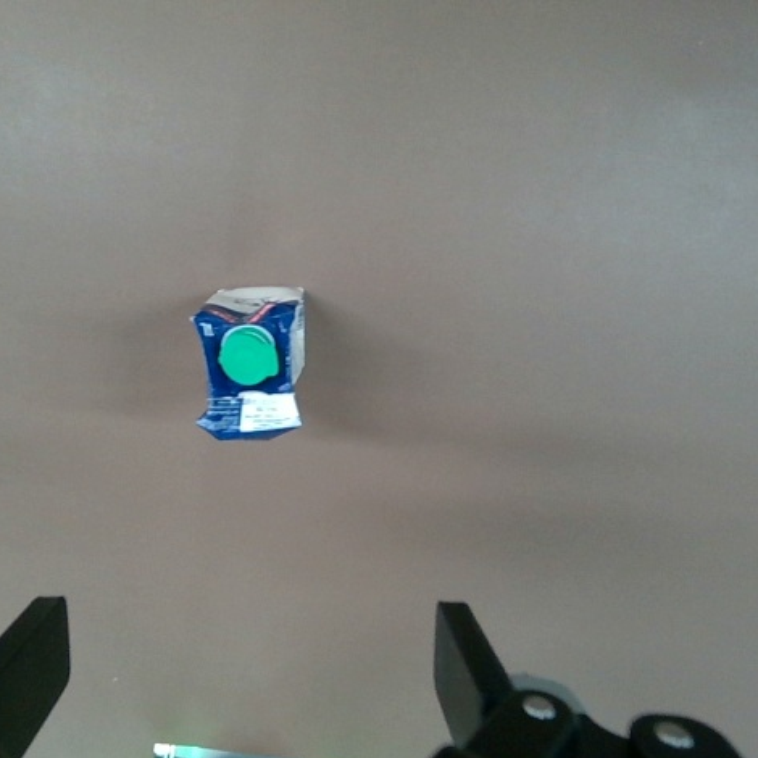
Which gripper-frame move puts the fingers right at the milk @ (250, 363) in centimeters? 1.4 cm to the left, then 5.2 cm up, then 19.2 cm forward
